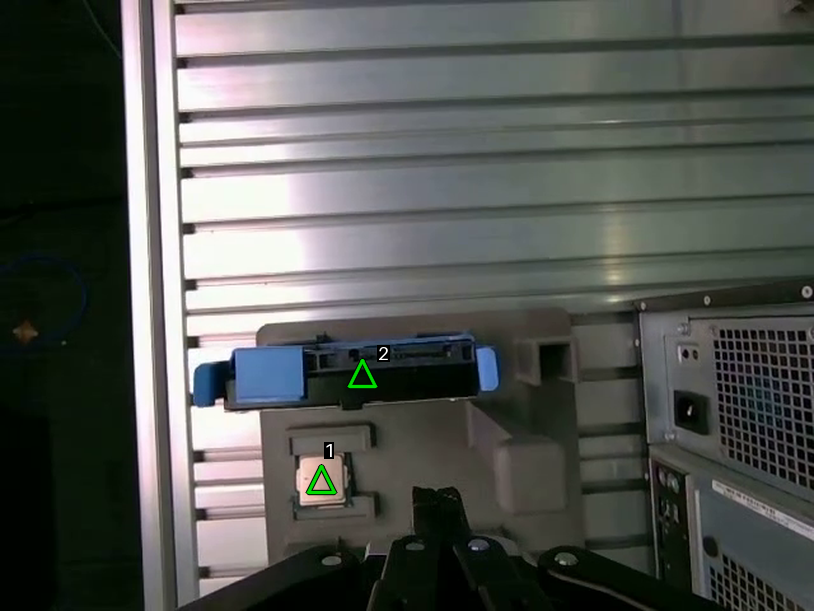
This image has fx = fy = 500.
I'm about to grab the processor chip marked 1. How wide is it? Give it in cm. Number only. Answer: 3.4
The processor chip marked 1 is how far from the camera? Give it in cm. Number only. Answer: 33.2
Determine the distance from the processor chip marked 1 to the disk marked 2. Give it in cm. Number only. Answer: 16.4
